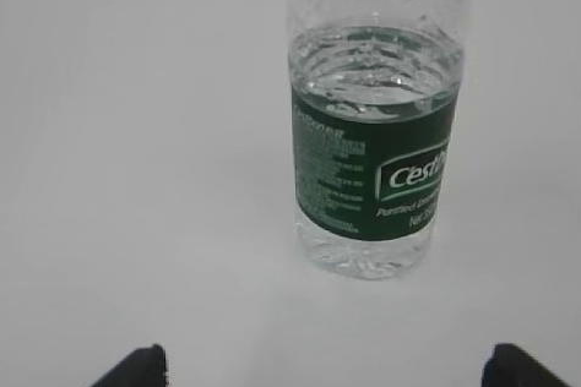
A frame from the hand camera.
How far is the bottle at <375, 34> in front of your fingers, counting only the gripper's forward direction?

about 8.5 centimeters

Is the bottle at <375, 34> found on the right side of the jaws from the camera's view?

yes

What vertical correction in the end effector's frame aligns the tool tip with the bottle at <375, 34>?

up: 5.5 centimeters

